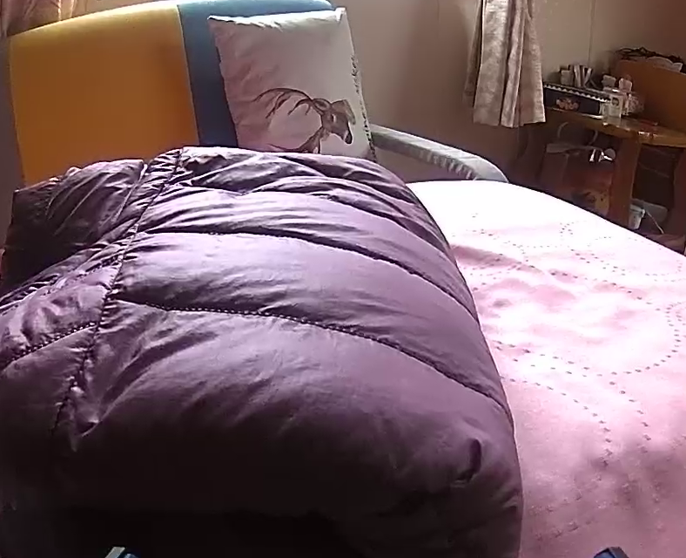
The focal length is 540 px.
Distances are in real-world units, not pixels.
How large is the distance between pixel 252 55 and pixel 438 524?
3.552ft

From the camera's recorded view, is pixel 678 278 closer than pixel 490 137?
Yes

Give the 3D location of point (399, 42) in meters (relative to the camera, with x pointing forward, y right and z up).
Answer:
(1.591, 0.167, 0.766)

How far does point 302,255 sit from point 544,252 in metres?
0.326

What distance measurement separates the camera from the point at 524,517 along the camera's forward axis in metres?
0.198

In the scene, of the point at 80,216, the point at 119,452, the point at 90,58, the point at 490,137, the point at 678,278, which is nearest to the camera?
the point at 119,452

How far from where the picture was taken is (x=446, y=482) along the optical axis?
0.466 feet

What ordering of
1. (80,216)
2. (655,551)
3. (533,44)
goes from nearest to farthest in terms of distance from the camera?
(655,551) → (80,216) → (533,44)

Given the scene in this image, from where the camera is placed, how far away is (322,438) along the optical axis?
5.52 inches

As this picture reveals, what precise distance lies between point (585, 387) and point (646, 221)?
188.7 cm

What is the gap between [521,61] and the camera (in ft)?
5.075

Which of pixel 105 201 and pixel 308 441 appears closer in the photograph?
pixel 308 441

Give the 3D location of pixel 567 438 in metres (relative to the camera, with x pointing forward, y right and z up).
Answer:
(0.237, 0.110, -0.074)

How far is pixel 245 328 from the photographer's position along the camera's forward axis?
0.175 meters

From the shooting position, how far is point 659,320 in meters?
0.362

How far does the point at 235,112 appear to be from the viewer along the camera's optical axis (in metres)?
1.103

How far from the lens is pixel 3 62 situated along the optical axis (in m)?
0.912

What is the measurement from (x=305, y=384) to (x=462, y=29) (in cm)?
181.4

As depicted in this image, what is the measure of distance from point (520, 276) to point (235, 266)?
29.1 centimetres

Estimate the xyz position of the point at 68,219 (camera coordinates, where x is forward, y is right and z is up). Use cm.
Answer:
(26.5, -14.8, 3.9)

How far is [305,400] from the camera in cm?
14.7

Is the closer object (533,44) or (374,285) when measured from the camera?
(374,285)

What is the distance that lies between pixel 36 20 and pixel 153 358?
127.5cm
